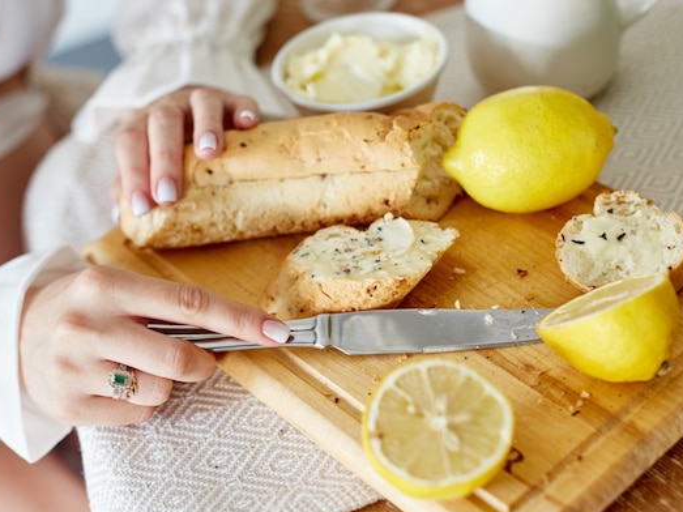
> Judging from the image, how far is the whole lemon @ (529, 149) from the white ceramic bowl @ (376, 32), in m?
Approx. 0.187 metres.
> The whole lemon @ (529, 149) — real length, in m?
Approx. 0.087 metres.
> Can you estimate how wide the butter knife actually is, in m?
Approx. 0.018 metres.
